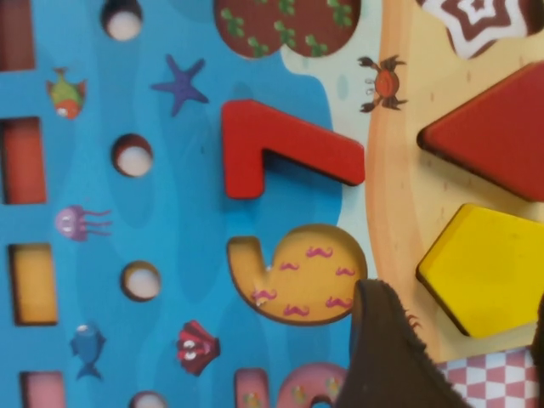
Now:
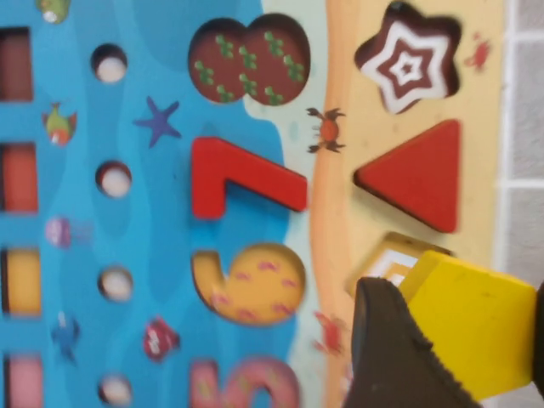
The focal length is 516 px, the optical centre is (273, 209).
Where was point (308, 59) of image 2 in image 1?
[357, 0]
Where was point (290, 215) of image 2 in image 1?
[342, 190]
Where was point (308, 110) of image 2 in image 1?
[360, 60]
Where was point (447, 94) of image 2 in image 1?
[529, 32]
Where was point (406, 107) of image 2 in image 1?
[480, 50]
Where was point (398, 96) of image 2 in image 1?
[469, 37]
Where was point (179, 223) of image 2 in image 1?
[211, 205]
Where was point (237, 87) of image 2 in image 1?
[272, 37]
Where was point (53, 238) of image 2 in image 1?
[66, 231]
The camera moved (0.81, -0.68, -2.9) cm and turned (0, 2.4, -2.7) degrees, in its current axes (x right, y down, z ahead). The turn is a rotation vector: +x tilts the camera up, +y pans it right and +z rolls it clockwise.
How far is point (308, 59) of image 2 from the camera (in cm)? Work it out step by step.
In image 1: (357, 0)
Lens distortion: small
With the camera's turn undone = (357, 0) rotated by (0, -2.4, 2.7) degrees = (345, 5)
Disparity in y = 5 - 59 = -54 px
Pixels from centre = 5 - 209 = -204 px
Depth = (focal length * move down - pixels from centre * move ahead) / disparity = (516 * (-0.68) - (-204) * (-2.9)) / (-54) = (-350.88 - 591.6) / (-54) = -942.48 / (-54) = 17.5 cm
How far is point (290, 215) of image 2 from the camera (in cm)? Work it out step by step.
In image 1: (342, 190)
Lens distortion: small
With the camera's turn undone = (342, 190) rotated by (0, -2.4, 2.7) degrees = (321, 193)
Disparity in x = 321 - 290 = 31 px
Pixels from centre = 321 - 273 = 48 px
Depth = (focal length * move right - pixels from centre * move ahead) / disparity = (516 * 0.81 - 48 * (-2.9)) / 31 = (417.96 - (-139.2)) / 31 = 557.16 / 31 = 18.0 cm
